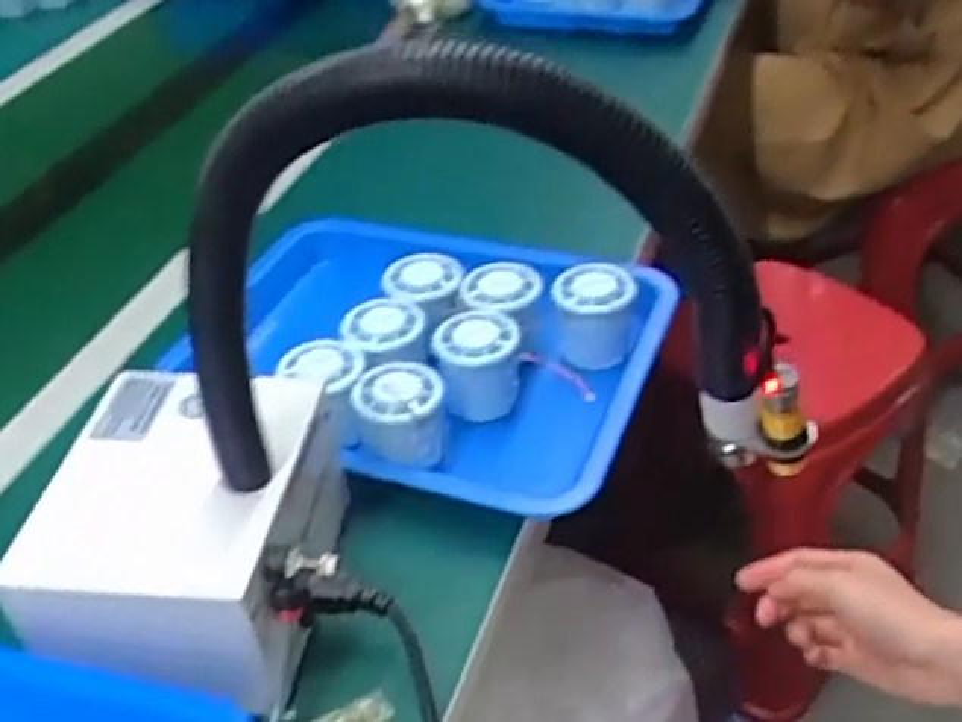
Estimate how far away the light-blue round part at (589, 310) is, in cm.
73.3
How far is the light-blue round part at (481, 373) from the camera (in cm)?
70.2
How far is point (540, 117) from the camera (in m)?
0.411
